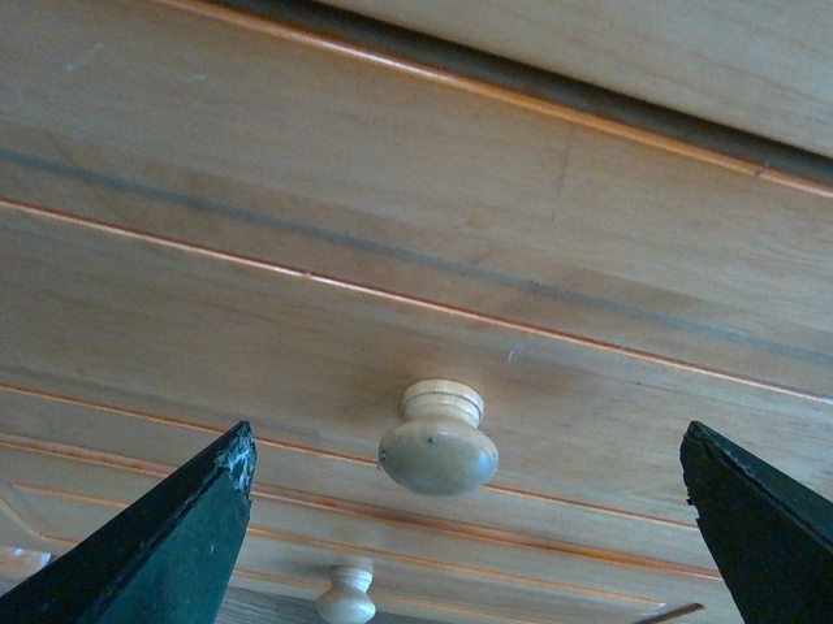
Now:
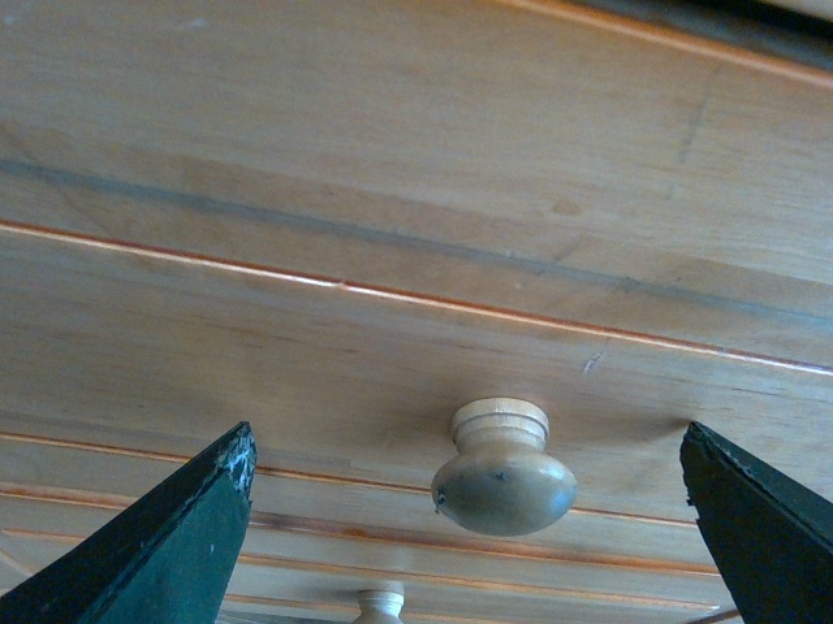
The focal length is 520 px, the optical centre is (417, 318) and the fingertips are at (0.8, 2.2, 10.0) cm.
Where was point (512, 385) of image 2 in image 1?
[450, 369]
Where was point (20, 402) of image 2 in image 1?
[40, 361]
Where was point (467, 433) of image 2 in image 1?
[412, 408]
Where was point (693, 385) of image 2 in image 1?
[600, 377]
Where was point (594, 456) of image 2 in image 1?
[527, 439]
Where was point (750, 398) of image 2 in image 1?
[650, 392]
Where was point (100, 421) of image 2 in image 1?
[108, 383]
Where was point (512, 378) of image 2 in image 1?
[450, 363]
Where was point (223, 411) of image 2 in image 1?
[212, 379]
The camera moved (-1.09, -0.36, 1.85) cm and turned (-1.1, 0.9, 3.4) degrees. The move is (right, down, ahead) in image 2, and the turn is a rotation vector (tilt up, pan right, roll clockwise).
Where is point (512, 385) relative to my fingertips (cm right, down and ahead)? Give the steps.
Match in image 1: (450, 369)
Lens distortion: small
Corrected for the turn = (450, 369) rotated by (1.1, -0.9, -3.4) degrees = (444, 357)
Shift in x = 444 - 512 = -68 px
Pixels from centre = 444 - 417 = 27 px
Depth = (focal length * move right - pixels from centre * move ahead) / shift = (520 * (-1.09) - 27 * 1.85) / (-68) = (-566.8 - 49.95) / (-68) = -616.75 / (-68) = 9.1 cm
Right of the camera = (x - centre x) * depth / focal length = (512 - 417) * 9.1 / 520 = 1.7 cm
Down from the camera = (y - centre y) * depth / focal length = (385 - 318) * 9.1 / 520 = 1.2 cm
Offset = (right, down, depth) - fingertips = (1.7, 1.2, 9.1) - (0.8, 2.2, 10.0) = (0.9, -1.0, -0.9) cm
Would the fingertips close on that exact spot? maybe
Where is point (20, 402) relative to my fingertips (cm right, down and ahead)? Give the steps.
Match in image 1: (40, 361)
Lens distortion: small
Corrected for the turn = (40, 361) rotated by (1.1, -0.9, -3.4) degrees = (31, 374)
Shift in y = 374 - 402 = -28 px
Pixels from centre = 374 - 318 = 56 px
Depth = (focal length * move down - pixels from centre * move ahead) / shift = (520 * (-0.36) - 56 * 1.85) / (-28) = (-187.2 - 103.6) / (-28) = -290.8 / (-28) = 10.4 cm
Right of the camera ≈ -8.1 cm
Down from the camera ≈ 1.7 cm
Offset = (right, down, depth) - fingertips = (-8.1, 1.7, 10.4) - (0.8, 2.2, 10.0) = (-8.9, -0.5, 0.4) cm
Would the fingertips close on that exact spot? no
